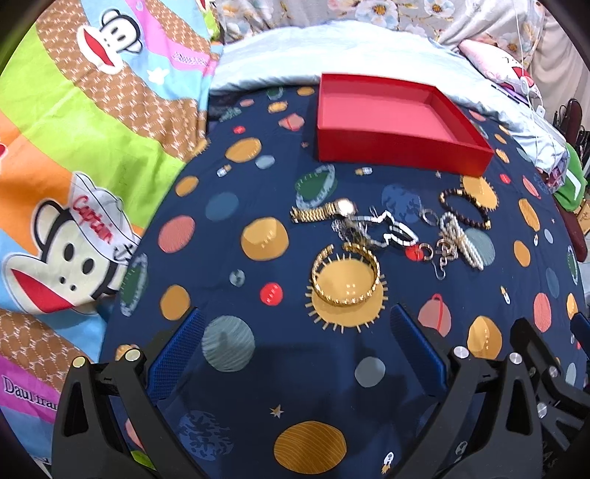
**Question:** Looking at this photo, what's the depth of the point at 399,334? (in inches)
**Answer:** About 3.8 inches.

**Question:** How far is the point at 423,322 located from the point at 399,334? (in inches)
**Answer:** About 3.4 inches.

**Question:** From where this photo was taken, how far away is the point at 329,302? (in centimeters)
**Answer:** About 17.8 centimeters.

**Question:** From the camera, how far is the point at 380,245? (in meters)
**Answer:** About 0.193 meters.

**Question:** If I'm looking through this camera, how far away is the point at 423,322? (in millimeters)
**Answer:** About 160 millimeters.

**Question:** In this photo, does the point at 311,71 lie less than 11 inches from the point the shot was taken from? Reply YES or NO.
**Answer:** NO.

